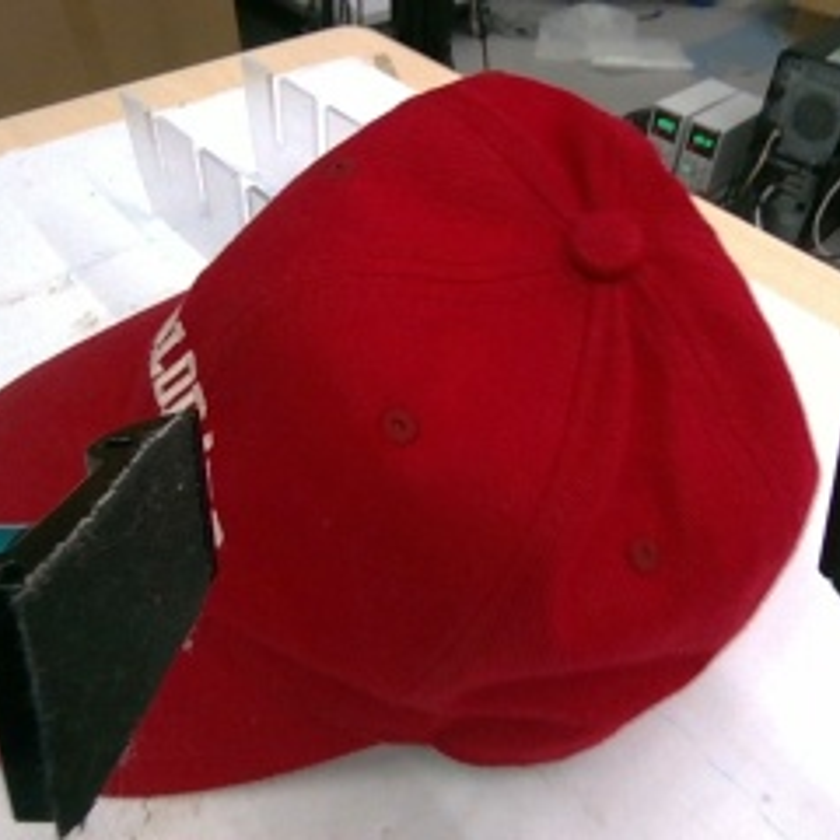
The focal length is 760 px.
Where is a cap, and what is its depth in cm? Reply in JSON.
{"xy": [467, 404], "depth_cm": 15.5}
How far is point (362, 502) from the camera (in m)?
0.152
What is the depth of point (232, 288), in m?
0.176
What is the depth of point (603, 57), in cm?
222.4
